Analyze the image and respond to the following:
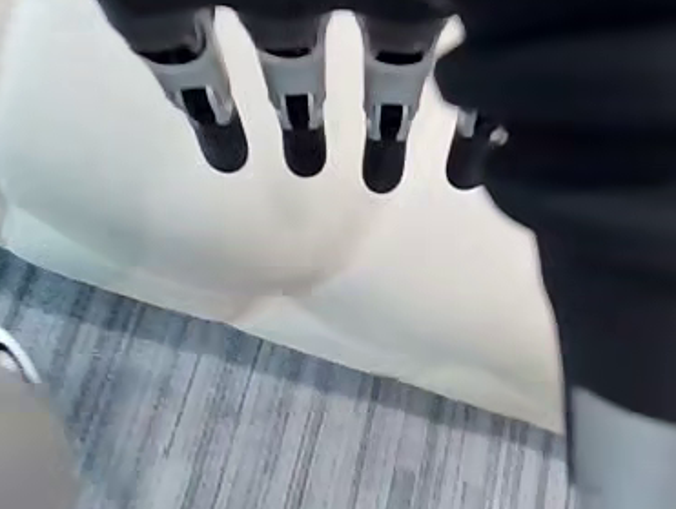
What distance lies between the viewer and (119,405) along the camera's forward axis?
586 mm

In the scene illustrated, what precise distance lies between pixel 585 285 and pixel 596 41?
0.043 m

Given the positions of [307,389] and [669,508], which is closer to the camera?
[669,508]

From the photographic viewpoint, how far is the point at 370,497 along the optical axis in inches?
27.77

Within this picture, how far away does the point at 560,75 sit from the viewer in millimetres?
75

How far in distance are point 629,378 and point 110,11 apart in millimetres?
105

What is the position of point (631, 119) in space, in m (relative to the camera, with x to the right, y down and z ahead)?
(0.039, -0.018, 0.073)

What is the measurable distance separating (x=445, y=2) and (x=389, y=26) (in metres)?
0.065

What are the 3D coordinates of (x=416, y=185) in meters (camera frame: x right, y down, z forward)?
(0.046, -0.040, 0.323)

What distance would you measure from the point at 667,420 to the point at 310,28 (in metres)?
0.110

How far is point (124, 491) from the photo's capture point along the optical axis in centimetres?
57.2

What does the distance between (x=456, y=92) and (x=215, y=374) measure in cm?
59.7

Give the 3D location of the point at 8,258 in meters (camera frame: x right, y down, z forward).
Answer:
(-0.335, 0.005, 0.571)

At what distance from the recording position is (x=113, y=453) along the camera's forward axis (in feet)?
1.886

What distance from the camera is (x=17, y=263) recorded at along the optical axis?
1.881ft

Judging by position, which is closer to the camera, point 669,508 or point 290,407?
point 669,508

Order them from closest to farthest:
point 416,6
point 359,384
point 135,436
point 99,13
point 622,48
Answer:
point 622,48 → point 416,6 → point 99,13 → point 135,436 → point 359,384

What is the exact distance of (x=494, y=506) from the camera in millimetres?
792

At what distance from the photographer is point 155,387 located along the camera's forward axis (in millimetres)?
606

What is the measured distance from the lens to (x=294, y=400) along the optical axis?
0.679 meters

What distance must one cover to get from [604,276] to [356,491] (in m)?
0.678

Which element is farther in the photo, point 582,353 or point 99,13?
point 99,13

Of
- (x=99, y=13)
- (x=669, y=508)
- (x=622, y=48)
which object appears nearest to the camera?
(x=622, y=48)
